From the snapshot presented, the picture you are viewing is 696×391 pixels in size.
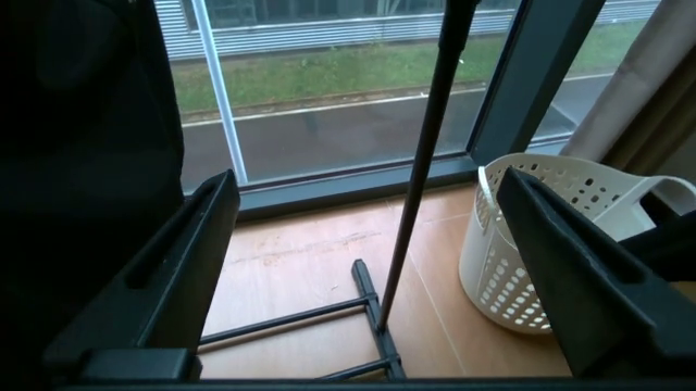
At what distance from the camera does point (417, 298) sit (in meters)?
0.660

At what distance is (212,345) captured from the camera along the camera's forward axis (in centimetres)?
58.4

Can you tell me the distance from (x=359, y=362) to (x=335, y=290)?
13.7 cm

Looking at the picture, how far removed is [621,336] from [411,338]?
1.741 ft

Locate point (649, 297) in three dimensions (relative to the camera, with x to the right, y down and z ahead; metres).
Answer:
(0.100, 0.033, 0.115)

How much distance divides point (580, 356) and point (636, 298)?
0.031m

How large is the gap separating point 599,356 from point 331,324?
1.739 ft

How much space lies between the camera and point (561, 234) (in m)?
0.145

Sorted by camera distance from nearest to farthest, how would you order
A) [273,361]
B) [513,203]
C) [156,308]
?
[156,308] < [513,203] < [273,361]

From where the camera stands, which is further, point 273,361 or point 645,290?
point 273,361

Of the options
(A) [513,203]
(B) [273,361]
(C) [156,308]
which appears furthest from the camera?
(B) [273,361]

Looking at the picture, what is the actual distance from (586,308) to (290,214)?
723 mm

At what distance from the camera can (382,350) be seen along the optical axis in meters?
0.577

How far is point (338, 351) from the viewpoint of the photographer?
1.894ft

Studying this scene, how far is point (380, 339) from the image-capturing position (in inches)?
23.23

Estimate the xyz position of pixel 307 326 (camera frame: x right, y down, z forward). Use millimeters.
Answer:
(-62, 223, 608)

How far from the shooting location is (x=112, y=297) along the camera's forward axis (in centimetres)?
12.1

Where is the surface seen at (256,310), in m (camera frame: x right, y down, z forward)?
(-0.155, 0.202, 0.628)

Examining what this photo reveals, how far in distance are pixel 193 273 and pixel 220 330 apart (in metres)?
0.522

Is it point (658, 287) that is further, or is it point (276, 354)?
point (276, 354)

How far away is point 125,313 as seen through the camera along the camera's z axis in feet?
0.374

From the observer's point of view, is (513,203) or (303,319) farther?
(303,319)

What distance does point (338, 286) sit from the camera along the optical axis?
2.202 ft
